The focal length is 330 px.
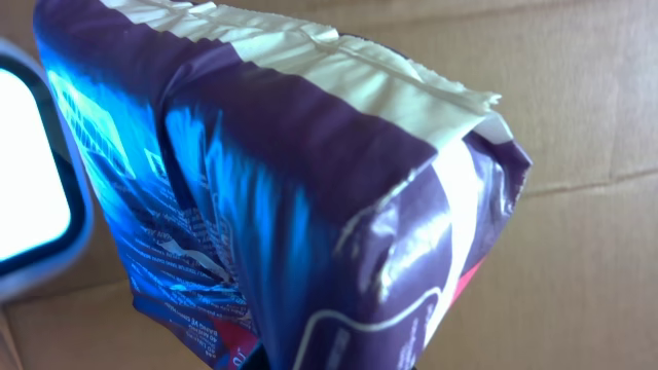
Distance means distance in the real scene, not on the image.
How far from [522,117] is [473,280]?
0.387 ft

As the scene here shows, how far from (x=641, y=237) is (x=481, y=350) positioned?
5.88 inches

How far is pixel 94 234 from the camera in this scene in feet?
0.655

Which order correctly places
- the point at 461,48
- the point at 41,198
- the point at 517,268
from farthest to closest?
1. the point at 517,268
2. the point at 461,48
3. the point at 41,198

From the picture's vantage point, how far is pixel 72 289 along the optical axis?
0.664 ft

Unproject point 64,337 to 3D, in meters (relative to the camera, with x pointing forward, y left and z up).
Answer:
(0.205, 0.163, -0.096)

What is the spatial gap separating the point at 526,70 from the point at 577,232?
125mm

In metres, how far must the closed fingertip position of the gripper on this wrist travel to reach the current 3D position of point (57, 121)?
0.125

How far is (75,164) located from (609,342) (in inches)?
14.59

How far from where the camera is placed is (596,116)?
234 millimetres

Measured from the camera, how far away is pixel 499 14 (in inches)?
8.54

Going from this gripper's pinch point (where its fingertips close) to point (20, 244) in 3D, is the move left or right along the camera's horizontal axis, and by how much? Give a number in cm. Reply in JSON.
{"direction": "left", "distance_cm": 10.5}

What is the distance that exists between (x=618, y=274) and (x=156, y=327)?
0.335m

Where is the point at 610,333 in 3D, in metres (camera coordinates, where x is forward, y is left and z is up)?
(0.258, -0.221, -0.117)

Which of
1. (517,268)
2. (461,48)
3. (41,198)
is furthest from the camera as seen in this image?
(517,268)

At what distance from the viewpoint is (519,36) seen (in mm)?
220

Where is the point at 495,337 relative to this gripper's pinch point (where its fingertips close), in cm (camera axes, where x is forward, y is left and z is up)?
(15.0, -12.5, -7.9)

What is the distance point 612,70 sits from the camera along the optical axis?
23.1 cm

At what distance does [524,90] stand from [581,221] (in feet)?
0.350

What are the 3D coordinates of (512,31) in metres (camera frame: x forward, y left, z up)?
(0.219, -0.124, 0.101)

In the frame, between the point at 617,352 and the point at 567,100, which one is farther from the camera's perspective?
the point at 617,352

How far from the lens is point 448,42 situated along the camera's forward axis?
0.215 meters

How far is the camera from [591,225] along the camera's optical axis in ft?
0.801

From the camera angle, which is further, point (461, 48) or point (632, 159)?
point (632, 159)

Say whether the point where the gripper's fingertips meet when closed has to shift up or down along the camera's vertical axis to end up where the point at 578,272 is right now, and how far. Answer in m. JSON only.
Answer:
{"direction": "down", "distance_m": 0.032}

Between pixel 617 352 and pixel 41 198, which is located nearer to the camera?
pixel 41 198

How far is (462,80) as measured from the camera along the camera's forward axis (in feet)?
0.717
